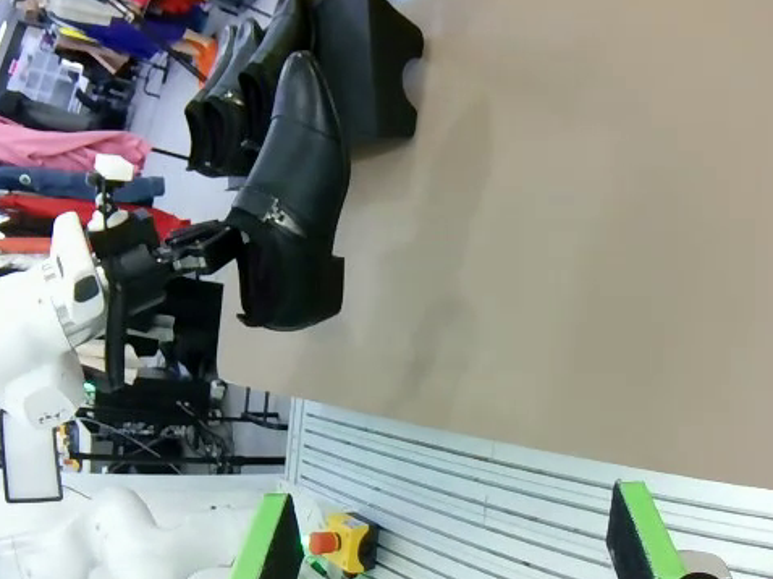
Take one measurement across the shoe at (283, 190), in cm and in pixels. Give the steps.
Actual size ~ 10.1 cm
Edge pixels: (241, 188), (345, 193)
Size in the image = sqrt((345 - 241)**2 + (193 - 188)**2) = 104 px
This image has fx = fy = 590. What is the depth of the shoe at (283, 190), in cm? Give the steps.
Distance = focal length * actual size / size in the image = 590 * 10.1 / 104 = 57.3 cm
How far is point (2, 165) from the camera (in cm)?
156.0
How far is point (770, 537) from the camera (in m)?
0.498
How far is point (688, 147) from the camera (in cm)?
46.8
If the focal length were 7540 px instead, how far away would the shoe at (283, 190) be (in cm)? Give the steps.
Distance = focal length * actual size / size in the image = 7540 * 10.1 / 104 = 732.2 cm
